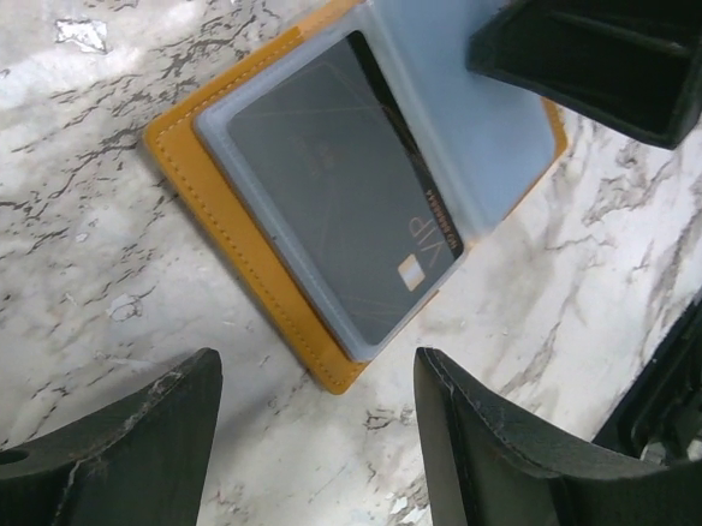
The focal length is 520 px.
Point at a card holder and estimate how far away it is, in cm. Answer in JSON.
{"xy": [303, 159], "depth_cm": 15.3}
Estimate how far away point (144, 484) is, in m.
0.09
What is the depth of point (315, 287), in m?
0.16
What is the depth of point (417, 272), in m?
0.18
